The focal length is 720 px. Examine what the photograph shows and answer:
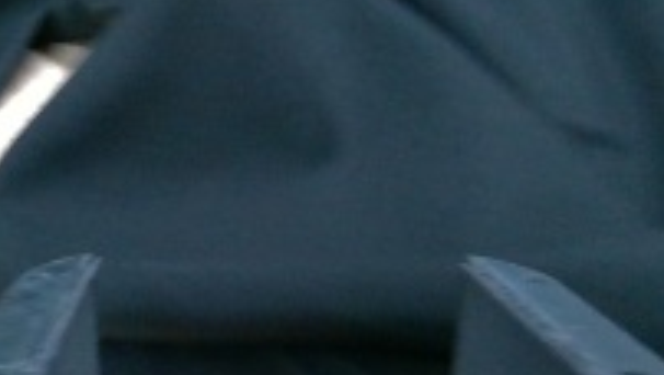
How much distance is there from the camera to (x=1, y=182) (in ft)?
0.867

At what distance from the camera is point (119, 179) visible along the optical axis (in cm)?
26.9

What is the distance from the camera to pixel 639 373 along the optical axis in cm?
8.2

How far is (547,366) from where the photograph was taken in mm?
89

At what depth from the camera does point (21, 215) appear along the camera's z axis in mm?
255

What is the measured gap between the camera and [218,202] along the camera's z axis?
263 mm

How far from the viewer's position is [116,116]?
0.890 ft

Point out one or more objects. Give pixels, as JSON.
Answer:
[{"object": "trousers", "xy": [442, 100]}]

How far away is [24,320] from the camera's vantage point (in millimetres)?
83
